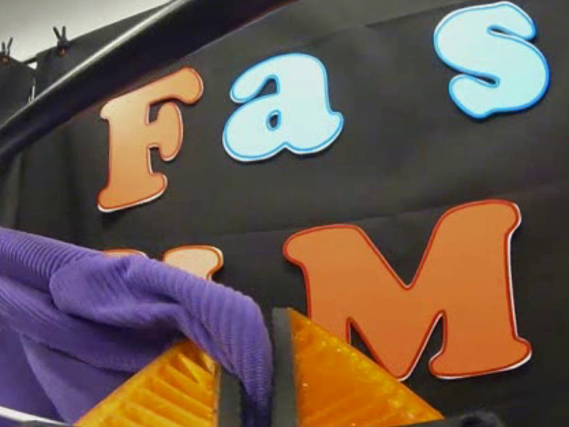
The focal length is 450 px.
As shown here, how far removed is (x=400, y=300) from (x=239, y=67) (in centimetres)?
61.8

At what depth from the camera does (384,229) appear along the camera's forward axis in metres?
0.70

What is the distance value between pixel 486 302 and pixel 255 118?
1.861ft

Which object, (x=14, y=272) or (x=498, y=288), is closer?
(x=14, y=272)

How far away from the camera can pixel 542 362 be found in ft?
1.88

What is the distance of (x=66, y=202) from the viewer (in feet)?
3.16

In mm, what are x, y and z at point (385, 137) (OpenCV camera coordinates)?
(176, -144, 729)

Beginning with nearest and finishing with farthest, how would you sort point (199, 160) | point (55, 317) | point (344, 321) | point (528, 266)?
point (55, 317) → point (528, 266) → point (344, 321) → point (199, 160)

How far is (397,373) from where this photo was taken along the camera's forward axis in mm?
649

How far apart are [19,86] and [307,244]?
1.03 meters

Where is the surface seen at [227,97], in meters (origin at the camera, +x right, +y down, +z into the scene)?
(-0.118, -0.270, 0.868)

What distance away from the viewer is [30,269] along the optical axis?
0.485 ft

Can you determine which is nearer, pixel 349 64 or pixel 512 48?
pixel 512 48

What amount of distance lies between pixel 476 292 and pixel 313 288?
264 millimetres

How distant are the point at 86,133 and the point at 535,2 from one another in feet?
3.55

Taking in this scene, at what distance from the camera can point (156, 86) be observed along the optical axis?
0.95m

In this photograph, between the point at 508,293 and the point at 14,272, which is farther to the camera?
the point at 508,293

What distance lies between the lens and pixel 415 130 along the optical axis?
71.2 cm

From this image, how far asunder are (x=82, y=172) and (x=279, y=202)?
0.52 m

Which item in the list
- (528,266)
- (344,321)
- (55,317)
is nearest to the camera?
(55,317)

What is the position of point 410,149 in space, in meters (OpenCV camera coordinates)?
(0.212, -0.115, 0.708)

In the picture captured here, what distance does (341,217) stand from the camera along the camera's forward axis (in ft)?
2.39

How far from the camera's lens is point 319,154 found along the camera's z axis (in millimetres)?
766
